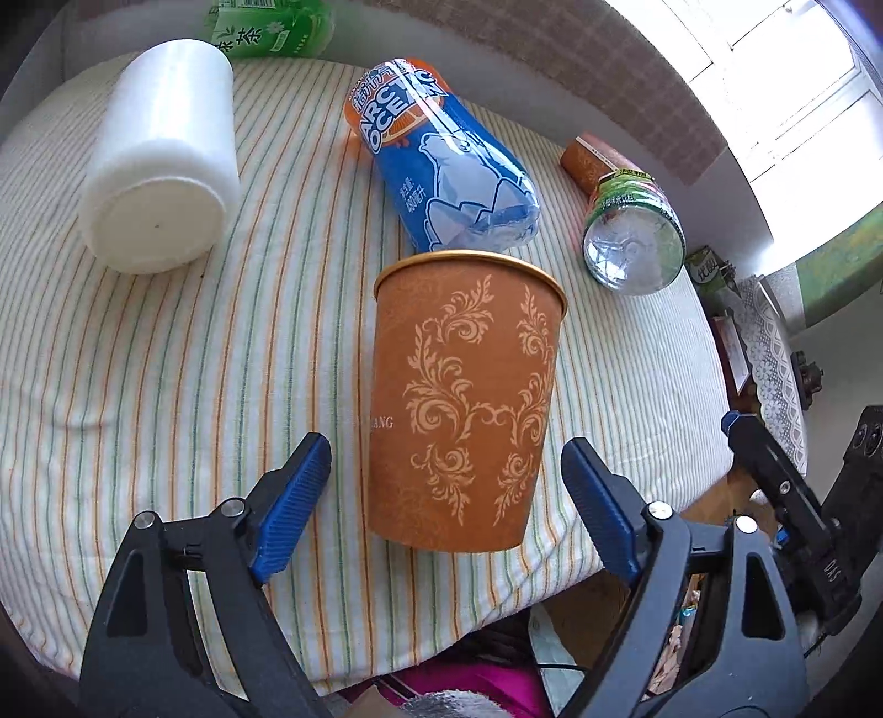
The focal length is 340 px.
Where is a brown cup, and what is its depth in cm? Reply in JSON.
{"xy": [467, 325], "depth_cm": 8.7}
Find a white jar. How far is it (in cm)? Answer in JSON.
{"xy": [188, 173], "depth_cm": 7.5}
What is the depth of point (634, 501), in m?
0.074
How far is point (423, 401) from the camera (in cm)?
8.7
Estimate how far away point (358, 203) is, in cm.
16.7
